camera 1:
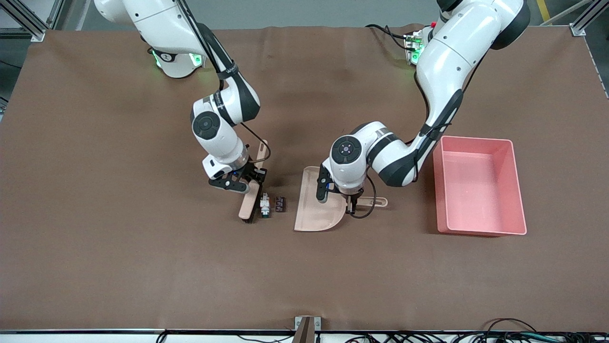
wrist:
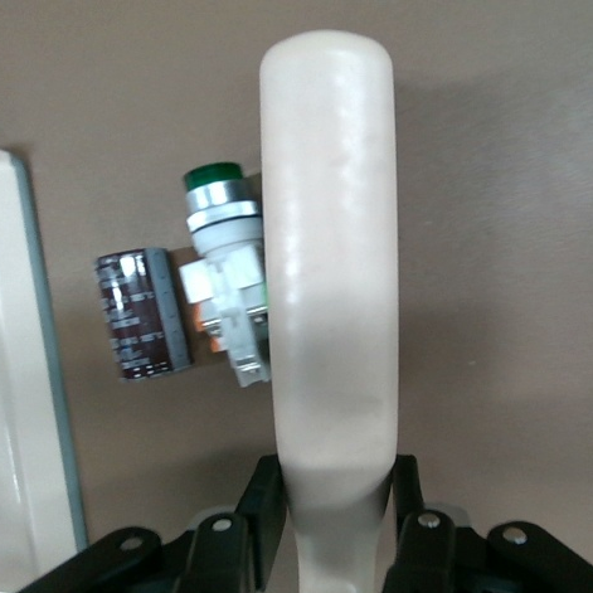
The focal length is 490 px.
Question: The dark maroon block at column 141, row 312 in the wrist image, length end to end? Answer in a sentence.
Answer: The length of the dark maroon block at column 141, row 312 in the wrist image is about 50 mm.

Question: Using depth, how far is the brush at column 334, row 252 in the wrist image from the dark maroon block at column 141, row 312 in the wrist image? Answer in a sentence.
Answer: From the brush at column 334, row 252 in the wrist image to the dark maroon block at column 141, row 312 in the wrist image it is 107 mm.

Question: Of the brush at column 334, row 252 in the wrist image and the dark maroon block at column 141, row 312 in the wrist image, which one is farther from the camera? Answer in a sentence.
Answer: For the dark maroon block at column 141, row 312 in the wrist image versus the brush at column 334, row 252 in the wrist image, the deeper object is the dark maroon block.

